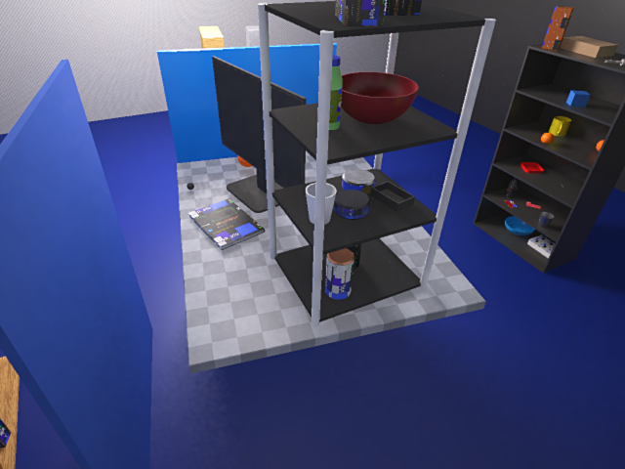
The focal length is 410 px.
how far apart the monitor located at 249,133 and the bowl located at 380,88
about 553 millimeters

what depth is the tray located at 393,195 at
about 1043 millimeters

which is deeper the monitor located at 249,133 or the point at 361,263
the monitor located at 249,133

Camera distance of the bowl located at 380,88?
about 943 millimeters

Is the can located at 358,181 less than 420 millimeters out from the lens?
no

Depth ordering question: the point at 24,256 in front of the point at 100,420 relative to the camera?
yes

